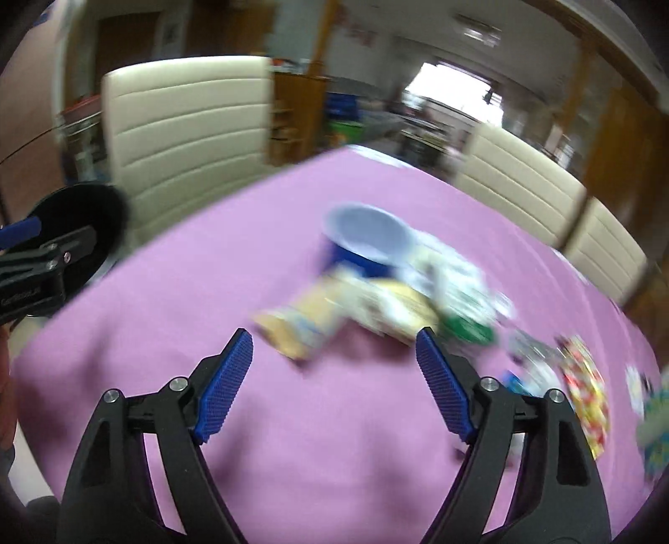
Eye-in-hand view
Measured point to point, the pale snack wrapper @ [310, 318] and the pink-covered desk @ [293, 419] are 7.1 cm apart.
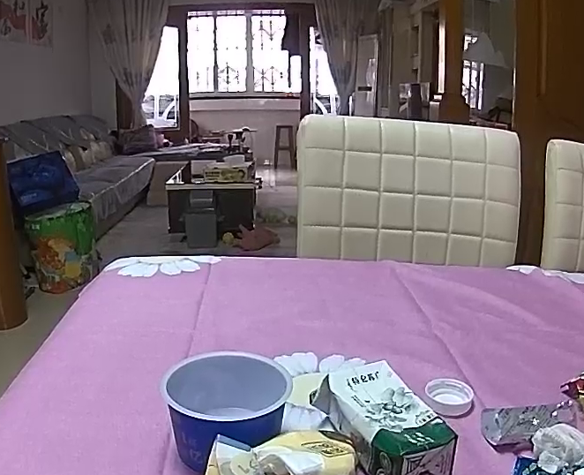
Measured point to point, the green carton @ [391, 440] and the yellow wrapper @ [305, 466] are 6.2 cm apart.
